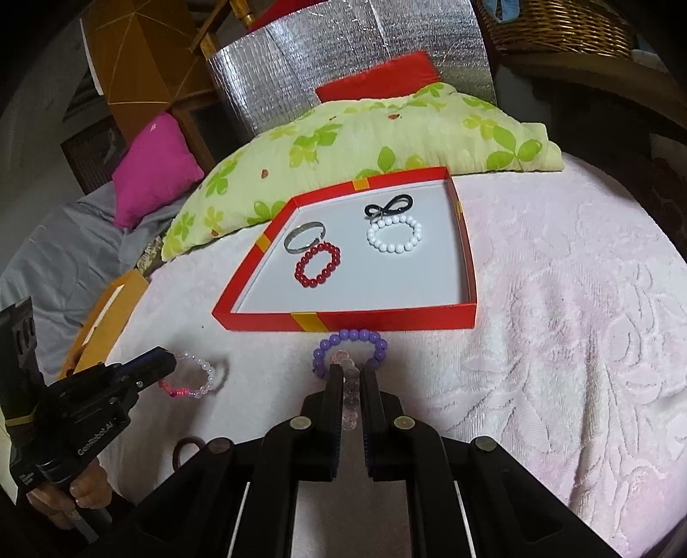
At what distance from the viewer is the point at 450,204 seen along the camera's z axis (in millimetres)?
309

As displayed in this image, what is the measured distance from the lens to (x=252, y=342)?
0.869 ft

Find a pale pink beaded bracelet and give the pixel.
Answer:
(350,386)

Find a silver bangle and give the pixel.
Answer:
(305,236)

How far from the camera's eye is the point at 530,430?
0.126 meters

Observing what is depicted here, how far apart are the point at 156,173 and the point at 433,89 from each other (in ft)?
2.858

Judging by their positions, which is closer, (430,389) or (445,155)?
(430,389)

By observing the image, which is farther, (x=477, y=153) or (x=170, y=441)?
(x=477, y=153)

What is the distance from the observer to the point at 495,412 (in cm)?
14.4

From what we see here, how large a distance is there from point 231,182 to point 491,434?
1.872ft

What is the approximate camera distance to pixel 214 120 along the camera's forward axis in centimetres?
79.3

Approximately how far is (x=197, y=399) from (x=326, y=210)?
1.070 ft

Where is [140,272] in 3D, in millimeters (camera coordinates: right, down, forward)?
(-580, -84, 568)

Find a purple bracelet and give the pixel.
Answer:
(350, 350)

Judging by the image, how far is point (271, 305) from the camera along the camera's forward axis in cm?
28.8

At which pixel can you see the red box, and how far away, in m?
(387, 320), 0.204 m

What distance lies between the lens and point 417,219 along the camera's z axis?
1.005 ft

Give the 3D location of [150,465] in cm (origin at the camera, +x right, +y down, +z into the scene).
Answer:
(-22.3, 18.4, 19.3)

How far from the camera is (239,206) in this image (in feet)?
1.504

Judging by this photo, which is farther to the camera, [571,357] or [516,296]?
[516,296]

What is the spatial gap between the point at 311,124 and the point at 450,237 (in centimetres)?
42.7
